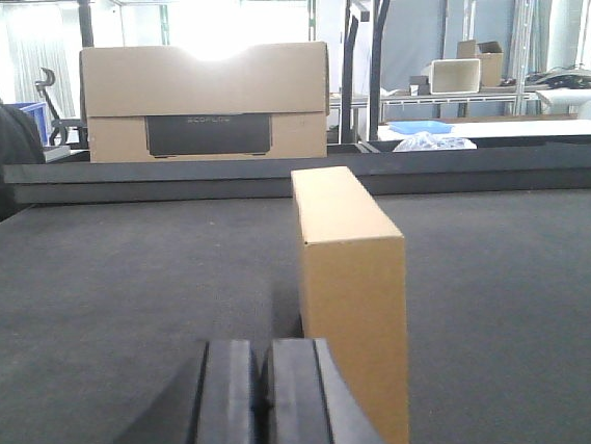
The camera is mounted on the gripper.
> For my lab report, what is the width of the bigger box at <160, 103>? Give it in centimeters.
18.9 centimetres.
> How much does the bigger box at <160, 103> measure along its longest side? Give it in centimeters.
48.1 centimetres.
